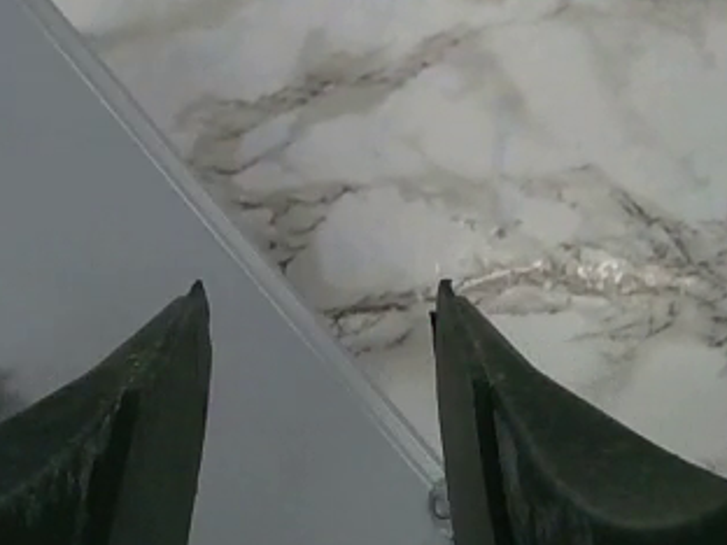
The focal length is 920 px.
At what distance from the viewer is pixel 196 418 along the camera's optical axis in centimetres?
13.7

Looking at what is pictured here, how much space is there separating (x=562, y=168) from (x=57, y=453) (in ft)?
1.026

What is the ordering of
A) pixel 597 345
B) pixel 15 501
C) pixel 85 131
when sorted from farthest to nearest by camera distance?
1. pixel 597 345
2. pixel 85 131
3. pixel 15 501

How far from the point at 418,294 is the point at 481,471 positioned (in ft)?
0.896

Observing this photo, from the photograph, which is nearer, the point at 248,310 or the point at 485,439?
the point at 485,439

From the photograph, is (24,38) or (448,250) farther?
(448,250)

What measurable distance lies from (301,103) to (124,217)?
0.565 feet

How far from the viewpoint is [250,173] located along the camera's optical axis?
0.376 meters

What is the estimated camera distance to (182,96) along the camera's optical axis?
378mm

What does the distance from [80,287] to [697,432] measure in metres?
0.260

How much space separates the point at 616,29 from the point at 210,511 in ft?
0.886

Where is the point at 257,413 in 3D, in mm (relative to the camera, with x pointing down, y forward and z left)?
(32, 213, 24)

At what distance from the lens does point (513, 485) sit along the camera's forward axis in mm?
83

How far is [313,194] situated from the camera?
0.375 m

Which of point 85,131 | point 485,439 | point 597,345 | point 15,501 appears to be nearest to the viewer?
point 15,501

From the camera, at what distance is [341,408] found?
0.732ft

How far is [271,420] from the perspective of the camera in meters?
0.215

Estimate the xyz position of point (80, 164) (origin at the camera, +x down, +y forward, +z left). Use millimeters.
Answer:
(-26, 217, 68)

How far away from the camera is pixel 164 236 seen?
0.722 ft

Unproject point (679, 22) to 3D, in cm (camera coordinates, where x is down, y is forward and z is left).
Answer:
(-10.5, 37.5, -13.2)

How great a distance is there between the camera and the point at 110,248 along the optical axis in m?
0.213

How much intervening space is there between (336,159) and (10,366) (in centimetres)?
20.4

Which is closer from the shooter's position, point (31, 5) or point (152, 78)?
point (31, 5)
